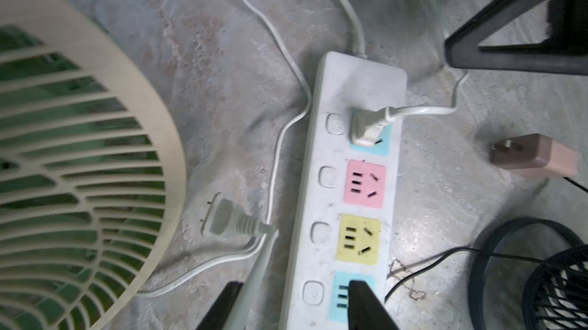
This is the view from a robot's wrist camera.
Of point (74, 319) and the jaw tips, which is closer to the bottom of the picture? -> Point (74, 319)
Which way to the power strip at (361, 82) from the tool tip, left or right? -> Right
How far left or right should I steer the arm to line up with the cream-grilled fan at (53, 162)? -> Left 9.6 centimetres
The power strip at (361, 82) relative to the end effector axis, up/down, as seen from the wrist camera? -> Up 4.9 centimetres
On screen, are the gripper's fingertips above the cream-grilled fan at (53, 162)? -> No
